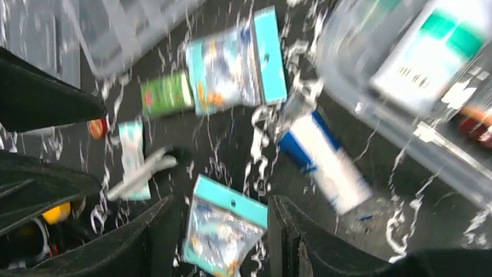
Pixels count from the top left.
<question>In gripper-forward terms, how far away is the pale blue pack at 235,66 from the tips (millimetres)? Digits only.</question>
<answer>182</answer>
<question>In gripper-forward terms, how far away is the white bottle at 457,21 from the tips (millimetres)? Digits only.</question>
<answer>103</answer>
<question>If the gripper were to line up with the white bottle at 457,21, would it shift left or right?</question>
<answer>right</answer>
